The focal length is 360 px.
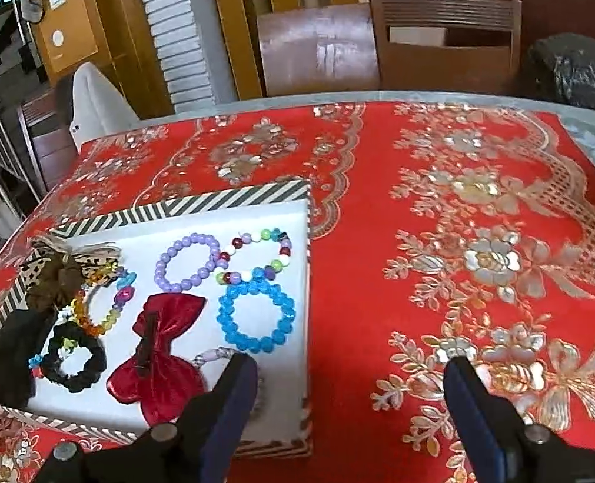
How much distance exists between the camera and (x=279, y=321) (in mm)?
248

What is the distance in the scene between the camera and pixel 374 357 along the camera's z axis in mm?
218

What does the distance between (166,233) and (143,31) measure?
105.7cm

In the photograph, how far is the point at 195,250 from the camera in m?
0.329

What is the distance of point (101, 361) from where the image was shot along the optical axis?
0.248 m

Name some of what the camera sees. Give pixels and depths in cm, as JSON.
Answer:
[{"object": "red-clothed bench", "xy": [481, 194], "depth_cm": 31.9}]

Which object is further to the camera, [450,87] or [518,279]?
[450,87]

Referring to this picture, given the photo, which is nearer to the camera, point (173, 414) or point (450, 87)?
point (173, 414)

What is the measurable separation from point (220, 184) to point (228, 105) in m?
0.316

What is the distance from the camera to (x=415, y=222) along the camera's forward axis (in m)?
0.306

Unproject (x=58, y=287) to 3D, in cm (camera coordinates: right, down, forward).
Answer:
(-23.9, 4.0, 29.9)

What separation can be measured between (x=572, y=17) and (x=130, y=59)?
141.1 cm

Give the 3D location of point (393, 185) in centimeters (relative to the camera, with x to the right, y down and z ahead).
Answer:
(9.6, -5.7, 35.2)

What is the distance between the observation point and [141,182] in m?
0.479

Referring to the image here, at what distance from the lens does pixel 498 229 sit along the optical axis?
0.913 feet

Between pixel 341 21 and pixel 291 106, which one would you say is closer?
pixel 291 106

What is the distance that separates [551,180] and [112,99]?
1.102 meters

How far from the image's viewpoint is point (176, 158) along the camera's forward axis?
511 mm
